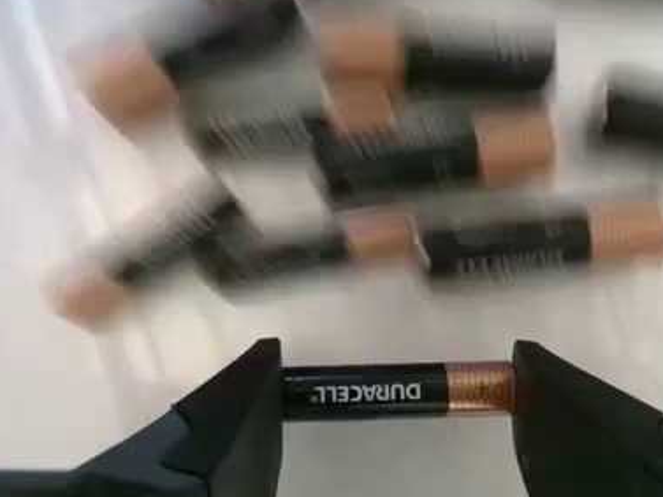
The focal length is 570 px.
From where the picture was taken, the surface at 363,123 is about 12 centimetres away.
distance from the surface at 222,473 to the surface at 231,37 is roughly 9 centimetres
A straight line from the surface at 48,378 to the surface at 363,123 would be 9 centimetres long.
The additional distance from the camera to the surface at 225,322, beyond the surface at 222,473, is 5 centimetres.
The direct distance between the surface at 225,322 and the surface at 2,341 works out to 5 centimetres.
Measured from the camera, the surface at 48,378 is 12 centimetres away.
